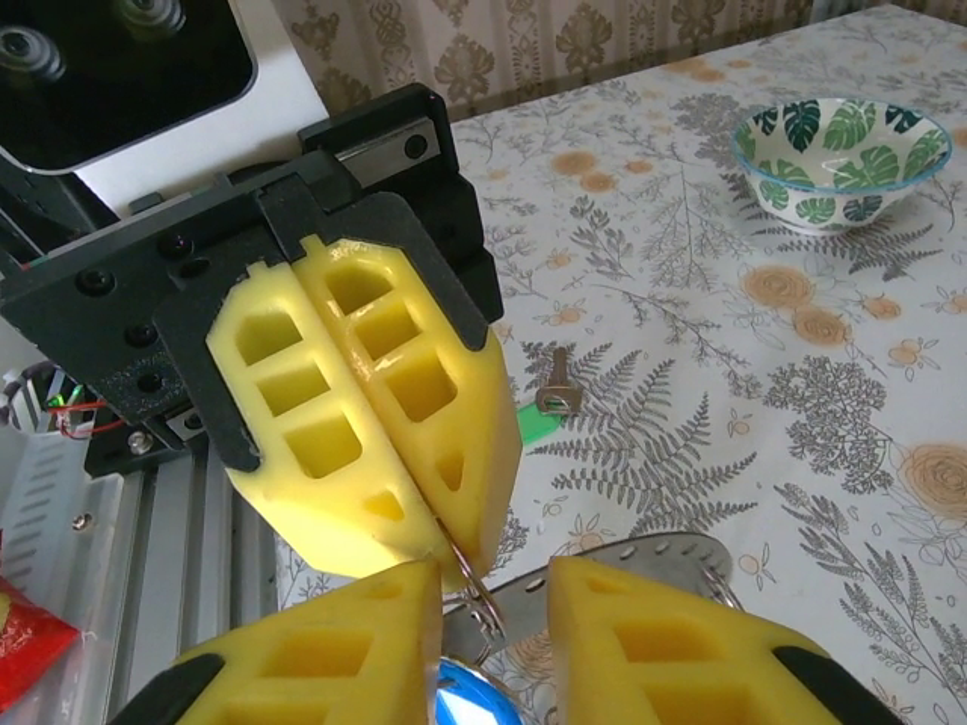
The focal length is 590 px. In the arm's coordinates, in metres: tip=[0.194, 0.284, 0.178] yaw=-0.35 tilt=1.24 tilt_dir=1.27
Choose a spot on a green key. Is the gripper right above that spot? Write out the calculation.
Green key: at (547, 401)
Spot straight below the gripper: (495, 586)
Offset right in the picture ≈ 0.012 m
Offset up in the picture ≈ 0.178 m
Picture right, in the arm's axes = (cos(yaw), sin(yaw)) = (cos(-0.35), sin(-0.35)) = (0.939, -0.343)
Picture up, in the arm's axes = (-sin(yaw), cos(yaw)) = (0.343, 0.939)
Move = offset right × picture right + offset up × picture up = 0.012 × (0.939, -0.343) + 0.178 × (0.343, 0.939) = (0.072, 0.163) m
Target = tip + move = (0.194, 0.284) + (0.072, 0.163) = (0.266, 0.447) m
Distance to move = √(0.072² + 0.163²) = 0.178 m
Lined up (within 0.02 m)? 0.178 ≥ 0.02, so no
